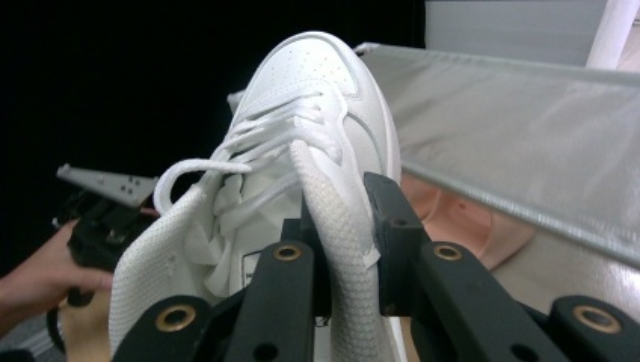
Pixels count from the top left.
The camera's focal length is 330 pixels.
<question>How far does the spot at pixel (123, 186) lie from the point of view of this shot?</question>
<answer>That's 32.6 centimetres.</answer>
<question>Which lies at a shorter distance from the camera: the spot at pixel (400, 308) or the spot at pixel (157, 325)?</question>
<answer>Pretty sure it's the spot at pixel (157, 325).</answer>
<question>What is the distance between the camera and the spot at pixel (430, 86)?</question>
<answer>Looks like 40.1 centimetres.</answer>
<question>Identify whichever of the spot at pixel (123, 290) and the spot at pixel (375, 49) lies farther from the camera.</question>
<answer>It would be the spot at pixel (375, 49).</answer>
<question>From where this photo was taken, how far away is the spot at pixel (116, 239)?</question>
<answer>About 32.7 centimetres from the camera.</answer>
